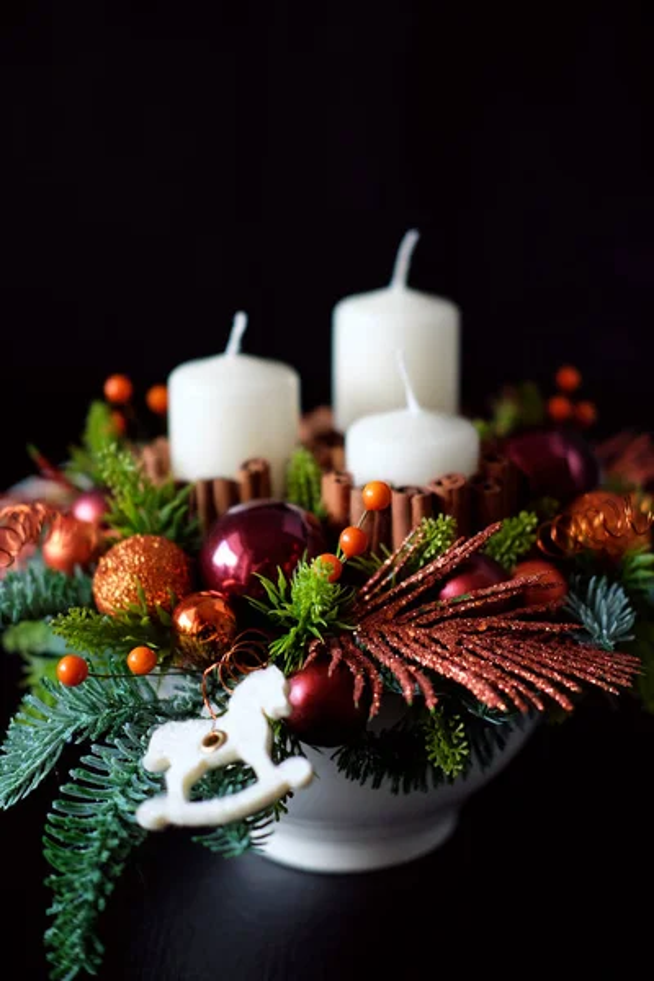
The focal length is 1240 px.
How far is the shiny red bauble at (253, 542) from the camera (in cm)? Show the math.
Edge pixels: (200, 549), (322, 549)
Physical span ≈ 6.9 cm
Span in pixels = 322 − 200 = 122 px
Distance from the camera = focal length × physical span ÷ span in pixels = 1240 × 6.9 ÷ 122 = 70.1 cm
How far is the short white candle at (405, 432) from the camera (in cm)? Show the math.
Edge pixels: (344, 438), (479, 438)
Physical span ≈ 8.7 cm
Span in pixels = 479 − 344 = 135 px
Distance from the camera = focal length × physical span ÷ span in pixels = 1240 × 8.7 ÷ 135 = 79.9 cm
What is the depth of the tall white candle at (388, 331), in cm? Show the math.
Edge pixels: (416, 230), (341, 431)
Physical span ≈ 16.4 cm
Span in pixels = √((416 − 341)² + (431 − 230)²) = 215 px
Distance from the camera = focal length × physical span ÷ span in pixels = 1240 × 16.4 ÷ 215 = 94.6 cm
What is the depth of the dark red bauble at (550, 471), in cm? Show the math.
Edge pixels: (504, 454), (592, 454)
Physical span ≈ 6.0 cm
Span in pixels = 592 − 504 = 88 px
Distance from the camera = focal length × physical span ÷ span in pixels = 1240 × 6.0 ÷ 88 = 84.5 cm
